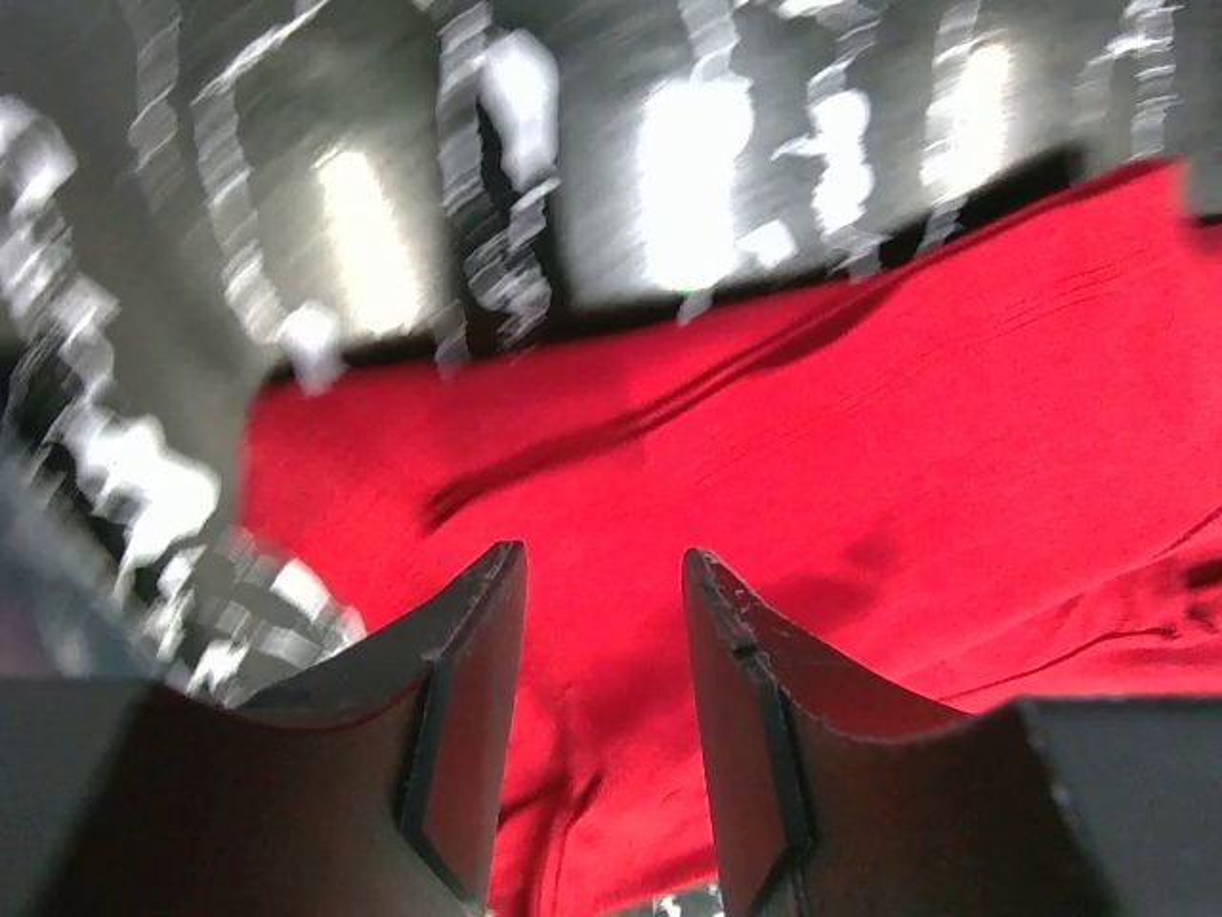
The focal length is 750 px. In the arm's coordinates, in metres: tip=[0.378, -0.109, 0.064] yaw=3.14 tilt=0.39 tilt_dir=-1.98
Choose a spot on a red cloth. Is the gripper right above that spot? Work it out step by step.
Red cloth: at (951, 457)
Where the gripper would land: (585, 483)
Error right in the picture ≈ 0.096 m
Error up in the picture ≈ -0.002 m
Picture right, in the arm's axes = (cos(yaw), sin(yaw)) = (cos(3.14), sin(3.14)) = (-1.000, 0.002)
Picture up, in the arm's axes = (-sin(yaw), cos(yaw)) = (-0.002, -1.000)
Move = error right × picture right + error up × picture up = 0.096 × (-1.000, 0.002) + (-0.002) × (-0.002, -1.000) = (-0.096, 0.002) m
Target = tip + move = (0.378, -0.109) + (-0.096, 0.002) = (0.282, -0.107) m
Length of the move = √((-0.096)² + 0.002²) = 0.096 m
Lined up (within 0.02 m)? 0.096 ≥ 0.02, so no
